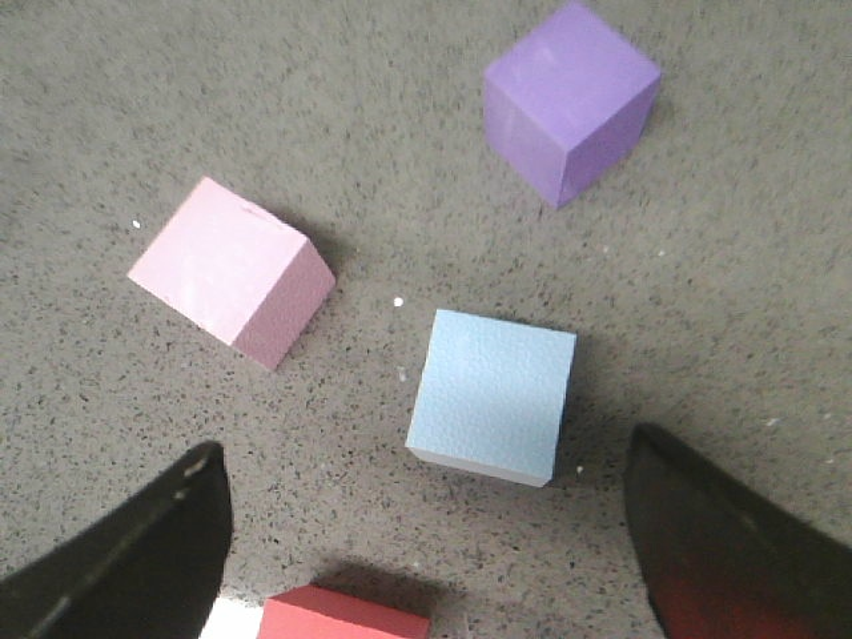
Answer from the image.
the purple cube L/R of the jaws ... Right.
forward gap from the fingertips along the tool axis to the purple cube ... 0.224 m.
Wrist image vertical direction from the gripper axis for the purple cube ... Up.
